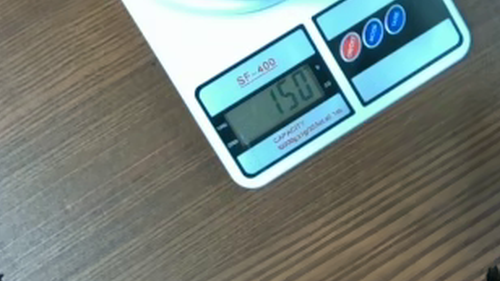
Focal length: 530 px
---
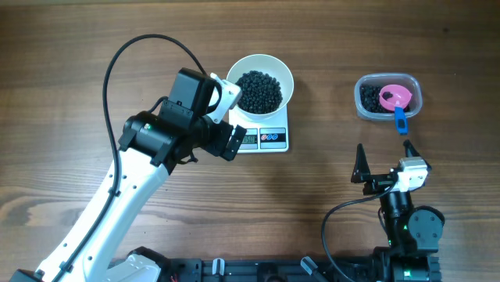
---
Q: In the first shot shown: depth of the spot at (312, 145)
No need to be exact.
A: About 282mm
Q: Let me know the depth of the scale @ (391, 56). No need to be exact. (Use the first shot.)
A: About 280mm
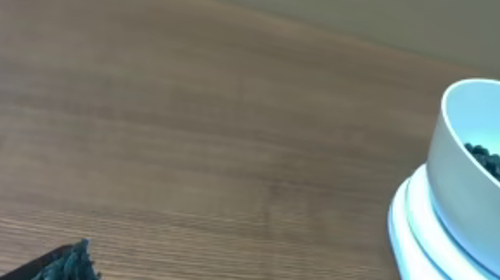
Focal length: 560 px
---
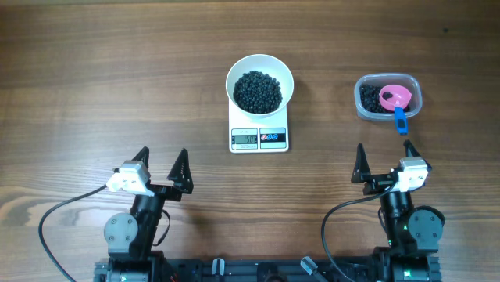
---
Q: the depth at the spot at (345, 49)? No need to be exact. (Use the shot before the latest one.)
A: About 601mm
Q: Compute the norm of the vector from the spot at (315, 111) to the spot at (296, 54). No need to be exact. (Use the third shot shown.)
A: About 100mm
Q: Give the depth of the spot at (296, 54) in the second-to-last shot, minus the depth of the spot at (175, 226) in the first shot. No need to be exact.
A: 268mm
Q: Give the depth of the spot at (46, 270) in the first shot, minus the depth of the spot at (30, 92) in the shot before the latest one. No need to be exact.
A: -118mm
